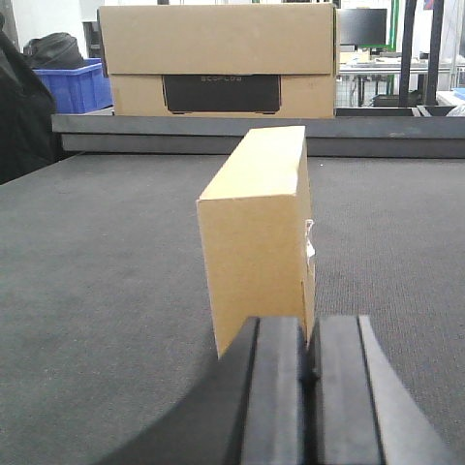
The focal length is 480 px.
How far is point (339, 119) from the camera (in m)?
0.94
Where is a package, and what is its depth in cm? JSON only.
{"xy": [259, 60], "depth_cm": 93.7}
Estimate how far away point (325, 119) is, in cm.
94.1
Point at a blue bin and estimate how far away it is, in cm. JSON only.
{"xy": [80, 91], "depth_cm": 156.8}
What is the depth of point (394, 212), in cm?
66.0
